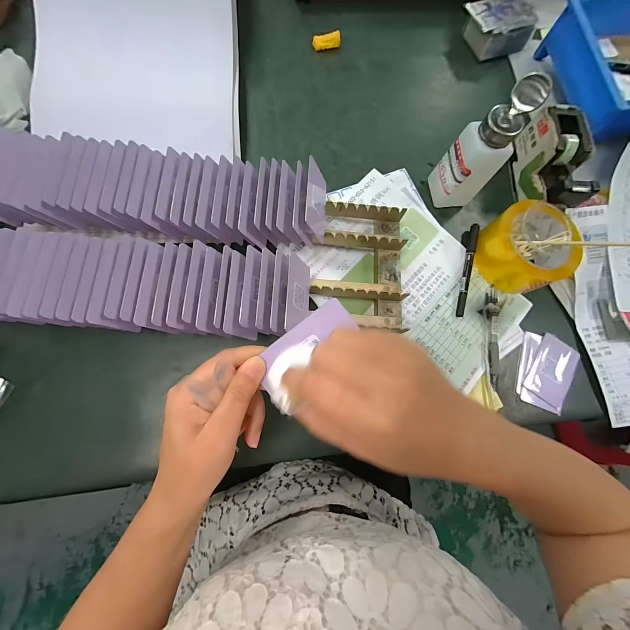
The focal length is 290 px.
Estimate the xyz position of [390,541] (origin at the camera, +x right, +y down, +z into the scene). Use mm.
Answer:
(63, 187, 239)

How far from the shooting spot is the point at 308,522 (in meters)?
0.31

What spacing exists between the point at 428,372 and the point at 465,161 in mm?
298

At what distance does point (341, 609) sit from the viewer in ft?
0.66

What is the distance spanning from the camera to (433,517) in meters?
1.00

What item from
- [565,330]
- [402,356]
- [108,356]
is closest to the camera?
[402,356]

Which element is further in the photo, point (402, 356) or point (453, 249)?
point (453, 249)

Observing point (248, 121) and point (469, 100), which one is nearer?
point (248, 121)

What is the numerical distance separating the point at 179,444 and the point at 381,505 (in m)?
0.32

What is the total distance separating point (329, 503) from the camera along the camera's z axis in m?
0.36

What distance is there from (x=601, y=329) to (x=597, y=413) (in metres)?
0.11

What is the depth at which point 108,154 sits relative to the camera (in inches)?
11.90

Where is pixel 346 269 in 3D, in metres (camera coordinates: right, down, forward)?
(0.042, -0.061, 0.389)

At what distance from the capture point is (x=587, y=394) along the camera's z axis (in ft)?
1.24

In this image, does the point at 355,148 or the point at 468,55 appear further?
the point at 468,55

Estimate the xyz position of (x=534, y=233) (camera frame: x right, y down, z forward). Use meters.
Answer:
(0.294, -0.109, 0.388)

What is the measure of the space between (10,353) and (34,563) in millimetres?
1096

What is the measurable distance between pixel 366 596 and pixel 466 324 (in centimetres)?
30.8

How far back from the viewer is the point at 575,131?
37.7 centimetres

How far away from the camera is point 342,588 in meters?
0.21

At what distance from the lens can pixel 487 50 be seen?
19.01 inches

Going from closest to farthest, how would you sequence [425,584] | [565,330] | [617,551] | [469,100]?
[425,584] < [617,551] < [565,330] < [469,100]

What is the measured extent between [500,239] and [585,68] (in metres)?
0.31
